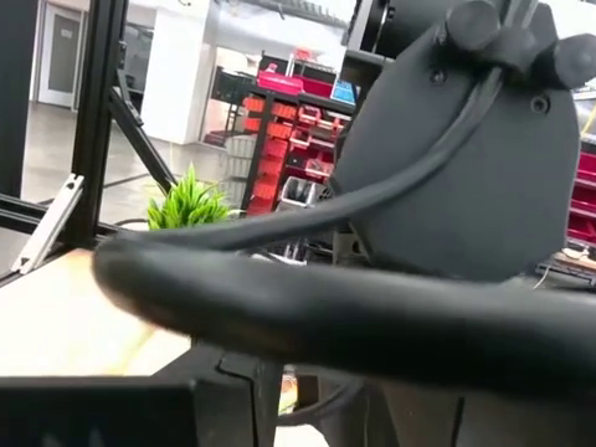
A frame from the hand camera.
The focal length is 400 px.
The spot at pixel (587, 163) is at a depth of 364 cm.
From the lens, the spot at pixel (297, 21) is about 405 cm away.
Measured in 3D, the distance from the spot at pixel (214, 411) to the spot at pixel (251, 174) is 252 cm.
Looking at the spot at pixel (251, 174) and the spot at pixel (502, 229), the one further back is the spot at pixel (251, 174).
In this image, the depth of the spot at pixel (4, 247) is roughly 53 cm.
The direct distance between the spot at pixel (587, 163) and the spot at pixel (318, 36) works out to 277 cm.
